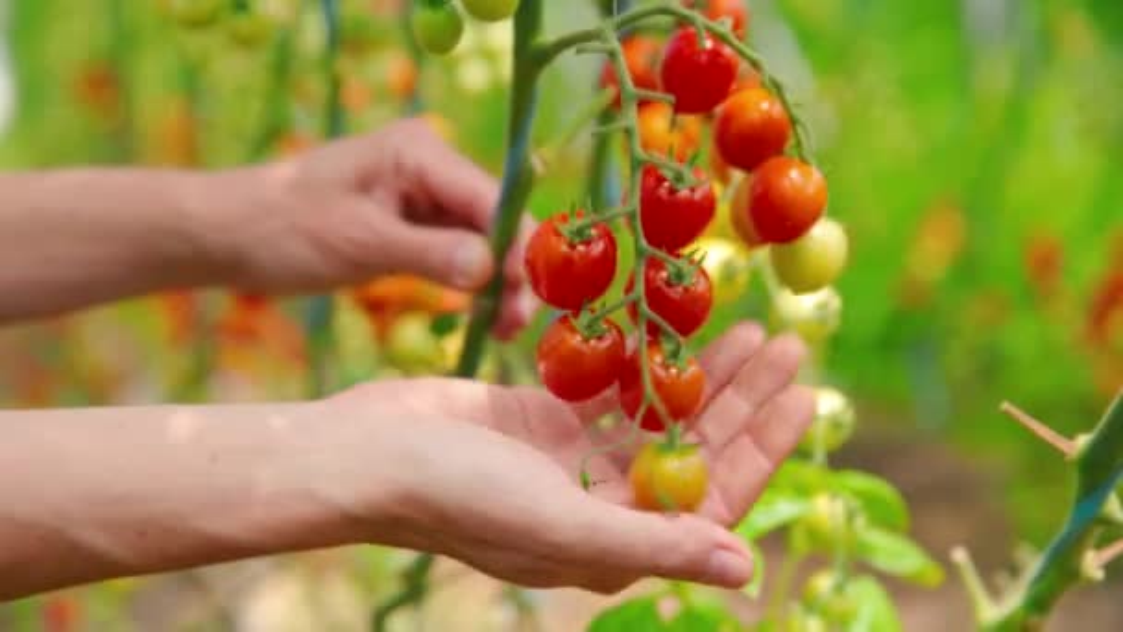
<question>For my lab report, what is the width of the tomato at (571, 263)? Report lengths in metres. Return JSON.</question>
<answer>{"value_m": 0.030}</answer>
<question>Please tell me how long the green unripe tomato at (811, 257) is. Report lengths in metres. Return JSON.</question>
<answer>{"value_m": 0.027}</answer>
